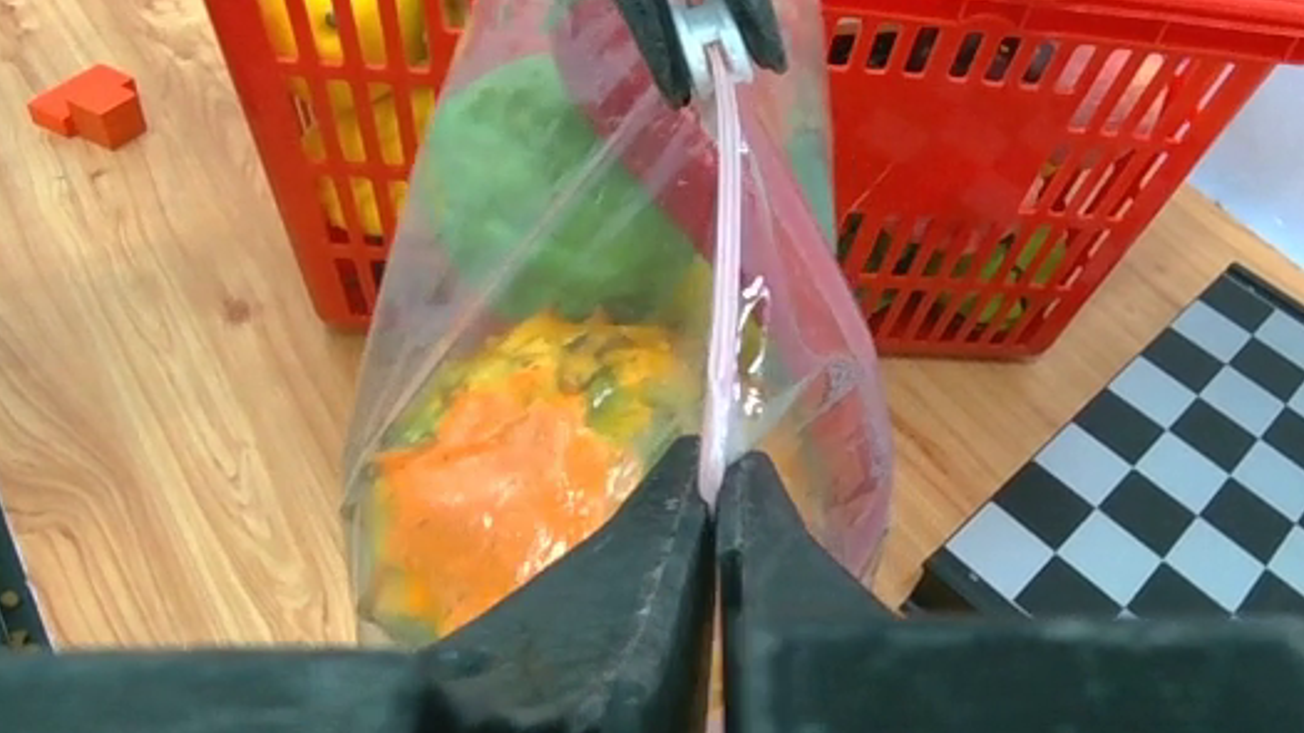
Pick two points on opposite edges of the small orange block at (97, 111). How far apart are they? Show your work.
True size ≈ 4.9 cm
Edges: (57, 133), (136, 90)
Size in pixels = √((136 - 57)² + (133 - 90)²) = 90 px
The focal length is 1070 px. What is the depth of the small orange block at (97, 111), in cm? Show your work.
Depth = focal length × true size / size in pixels = 1070 × 4.9 / 90 = 58.3 cm
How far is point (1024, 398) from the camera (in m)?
0.57
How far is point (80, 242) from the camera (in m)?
0.53
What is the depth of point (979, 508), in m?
0.47
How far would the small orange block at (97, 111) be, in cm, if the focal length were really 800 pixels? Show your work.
Depth = focal length × true size / size in pixels = 800 × 4.9 / 90 = 43.6 cm
